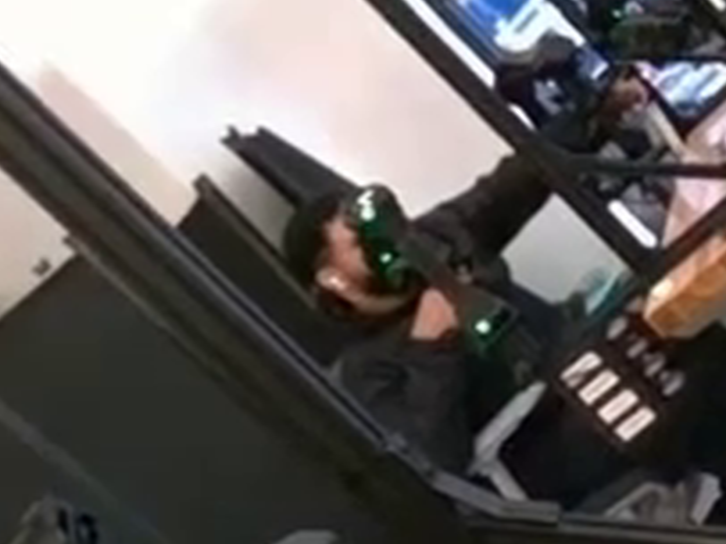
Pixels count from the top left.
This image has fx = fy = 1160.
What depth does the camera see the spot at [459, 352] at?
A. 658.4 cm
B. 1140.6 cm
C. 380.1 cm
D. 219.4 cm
D
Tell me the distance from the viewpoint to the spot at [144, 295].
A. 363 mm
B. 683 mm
B
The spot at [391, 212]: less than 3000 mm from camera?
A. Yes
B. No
A
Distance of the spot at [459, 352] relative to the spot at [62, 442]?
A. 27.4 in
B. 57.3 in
B
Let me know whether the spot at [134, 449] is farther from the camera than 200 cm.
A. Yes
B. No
A
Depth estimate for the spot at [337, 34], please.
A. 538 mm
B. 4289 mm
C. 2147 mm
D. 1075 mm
B
